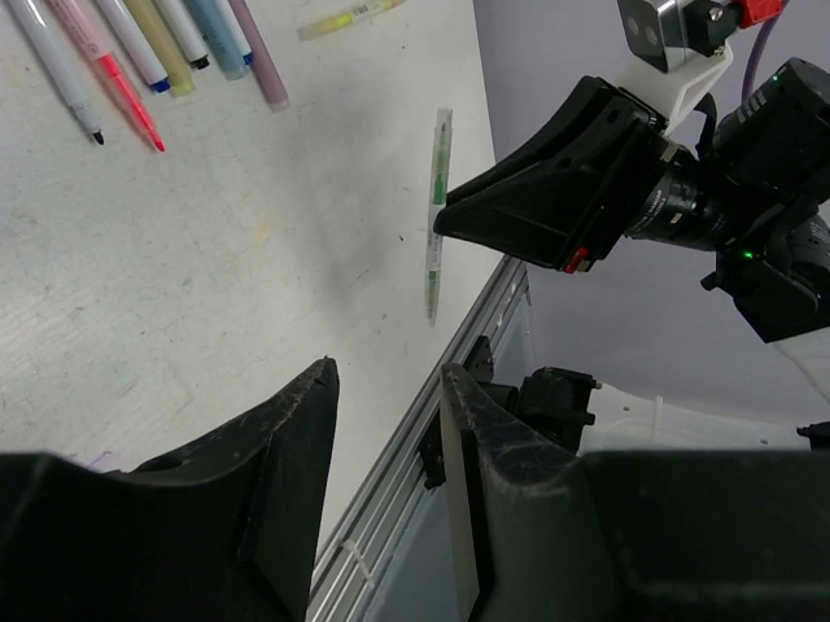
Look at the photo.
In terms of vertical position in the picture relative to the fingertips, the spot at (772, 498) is further down.
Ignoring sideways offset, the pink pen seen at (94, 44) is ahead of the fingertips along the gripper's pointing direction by 13.7cm.
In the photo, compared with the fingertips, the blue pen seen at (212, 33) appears higher.
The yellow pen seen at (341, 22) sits 31.8cm from the gripper's fingertips.
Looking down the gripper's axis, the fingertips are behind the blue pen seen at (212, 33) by 19.6cm.
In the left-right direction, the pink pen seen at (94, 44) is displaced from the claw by 12.5cm to the left.
